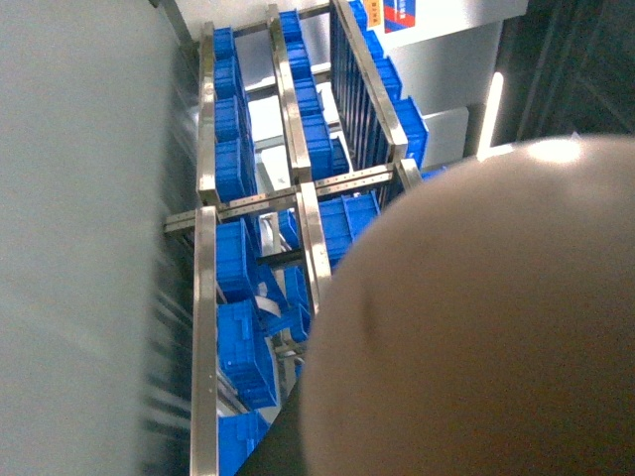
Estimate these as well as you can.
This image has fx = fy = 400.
depth of point <334, 436> (centimeters):
7.3
point <406, 445> camera depth (centimeters):
6.1
range to point <390, 410> (centimeters):
6.4
distance between point <444, 235> and point <528, 256> (centimeters):
1.4
depth reading for point <606, 171> (centimeters):
6.5
